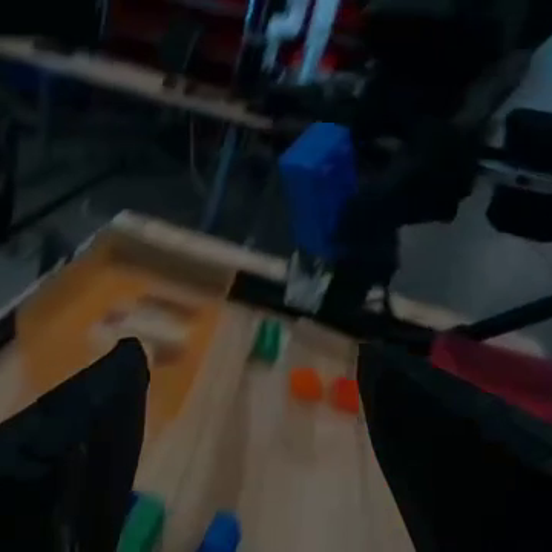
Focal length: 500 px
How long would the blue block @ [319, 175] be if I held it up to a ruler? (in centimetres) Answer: I'd guess 6.7 centimetres.
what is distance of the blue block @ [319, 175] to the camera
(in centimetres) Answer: Roughly 22.6 centimetres.
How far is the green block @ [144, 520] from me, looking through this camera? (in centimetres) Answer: The depth is 35.4 centimetres.
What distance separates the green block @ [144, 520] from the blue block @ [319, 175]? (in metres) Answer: Straight line: 0.273 metres.
